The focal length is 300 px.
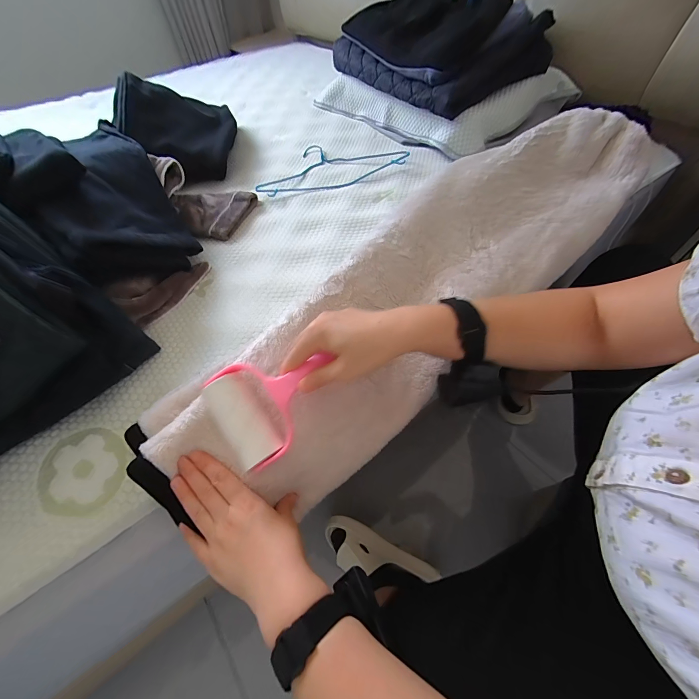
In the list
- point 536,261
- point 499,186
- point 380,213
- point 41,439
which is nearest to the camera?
point 41,439

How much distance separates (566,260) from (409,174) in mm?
430

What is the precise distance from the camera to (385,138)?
0.862m

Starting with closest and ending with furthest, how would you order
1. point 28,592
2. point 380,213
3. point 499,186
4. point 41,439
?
1. point 28,592
2. point 41,439
3. point 499,186
4. point 380,213

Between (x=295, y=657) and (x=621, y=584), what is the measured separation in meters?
0.242

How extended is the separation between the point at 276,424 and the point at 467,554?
96.3cm

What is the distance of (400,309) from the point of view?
305 mm

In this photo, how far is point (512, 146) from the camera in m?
0.544

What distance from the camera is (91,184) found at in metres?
0.496

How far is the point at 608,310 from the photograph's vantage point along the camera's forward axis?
0.911 feet

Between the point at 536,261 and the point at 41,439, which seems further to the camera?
the point at 536,261

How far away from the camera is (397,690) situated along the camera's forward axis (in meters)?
0.212

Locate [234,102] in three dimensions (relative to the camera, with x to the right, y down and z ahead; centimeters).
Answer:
(-42.5, -91.0, 111.3)

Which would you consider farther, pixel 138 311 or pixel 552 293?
pixel 138 311

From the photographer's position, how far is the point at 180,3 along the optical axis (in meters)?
1.755

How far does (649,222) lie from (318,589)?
46.94 inches

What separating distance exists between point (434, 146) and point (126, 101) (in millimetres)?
767

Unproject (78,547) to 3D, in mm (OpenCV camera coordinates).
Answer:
(-281, 205, 313)

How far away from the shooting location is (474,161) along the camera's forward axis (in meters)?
0.536

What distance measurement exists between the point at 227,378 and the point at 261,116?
1.132 meters

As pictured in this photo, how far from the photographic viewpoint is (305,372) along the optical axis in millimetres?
314

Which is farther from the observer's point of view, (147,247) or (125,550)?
(147,247)

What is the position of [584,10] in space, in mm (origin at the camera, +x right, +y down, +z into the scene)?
(496, -714, 635)
